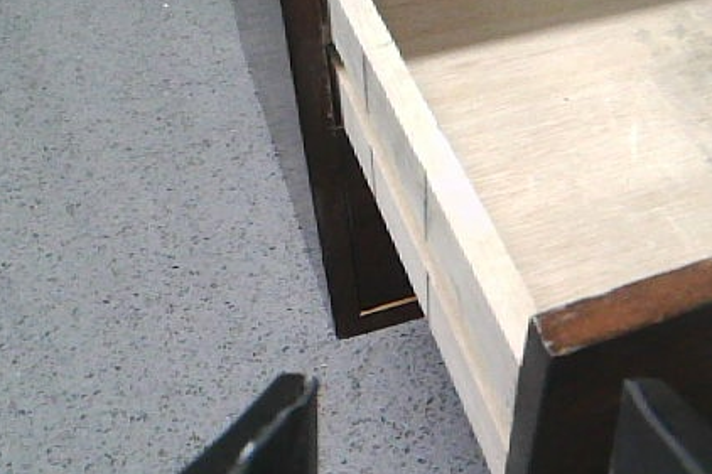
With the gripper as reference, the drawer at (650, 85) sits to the right.
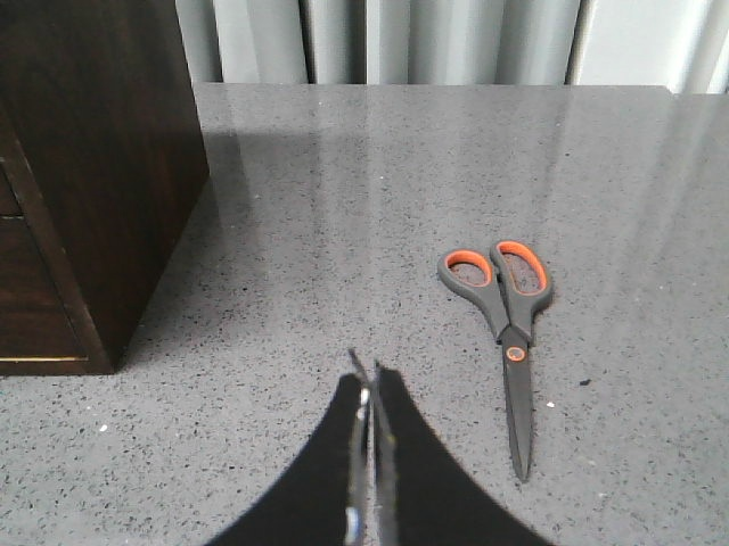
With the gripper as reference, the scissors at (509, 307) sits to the right.
